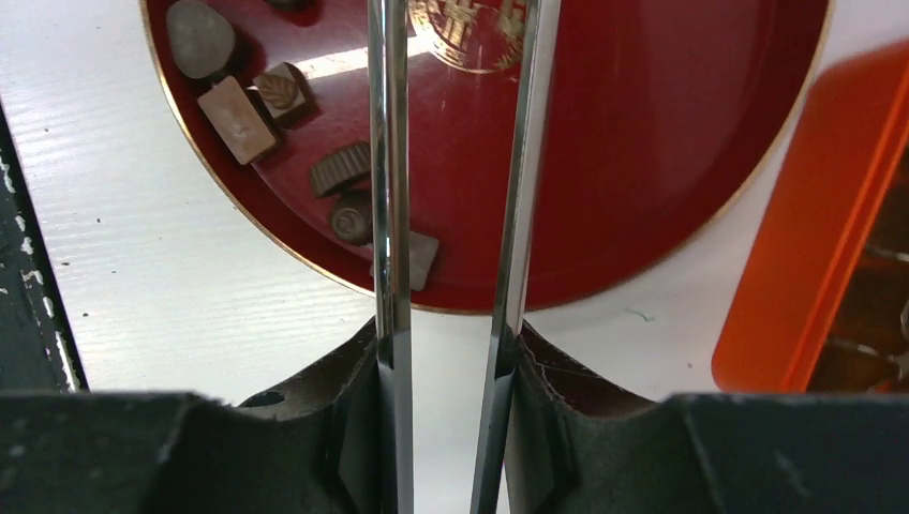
Query: Between the orange gridded box at pixel 816,334 and the image centre, which has the smaller pixel x-coordinate, the centre or the object?
Result: The centre.
Query: For a grab at the centre of this view, which way would the grab be too far relative to the red plate at pixel 683,72, left or right?
Result: Left.
Query: Reading the objects left to right like words in a sentence, does the chocolate at pixel 241,127 come before or after the round emblem at pixel 475,27?
Result: Before.
Query: If a detector's box for the chocolate at pixel 241,127 landed squarely on the round emblem at pixel 475,27, is the box displaced to the left or right of where it belongs?
Result: Right.
